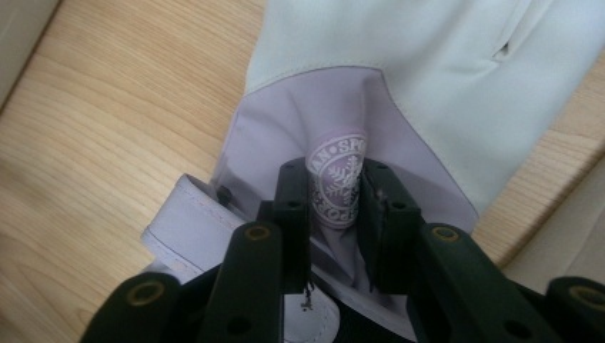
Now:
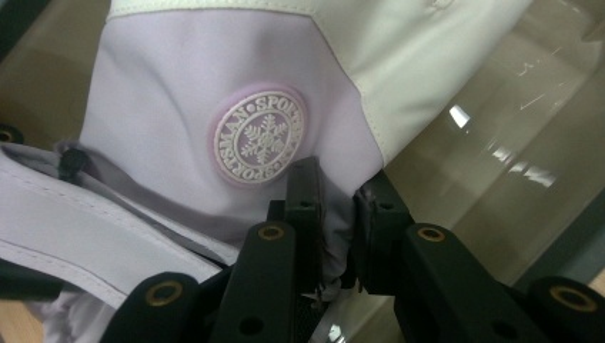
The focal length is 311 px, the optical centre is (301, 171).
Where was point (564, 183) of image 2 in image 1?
out of view
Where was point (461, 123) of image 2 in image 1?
out of view
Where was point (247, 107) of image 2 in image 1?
moved
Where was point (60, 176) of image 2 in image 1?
moved
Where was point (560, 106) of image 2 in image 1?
out of view
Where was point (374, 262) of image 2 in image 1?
on the gripper
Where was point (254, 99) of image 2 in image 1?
moved
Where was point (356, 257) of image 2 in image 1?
on the gripper
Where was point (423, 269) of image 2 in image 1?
on the gripper
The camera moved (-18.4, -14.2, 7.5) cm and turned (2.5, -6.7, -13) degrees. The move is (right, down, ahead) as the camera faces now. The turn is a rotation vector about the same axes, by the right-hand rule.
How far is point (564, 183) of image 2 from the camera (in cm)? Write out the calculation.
Same point in image 1: out of view, so can't triangulate
Estimated depth ≈ 13.7 cm
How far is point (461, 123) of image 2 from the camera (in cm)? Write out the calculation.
Same point in image 1: out of view, so can't triangulate
Estimated depth ≈ 14.8 cm
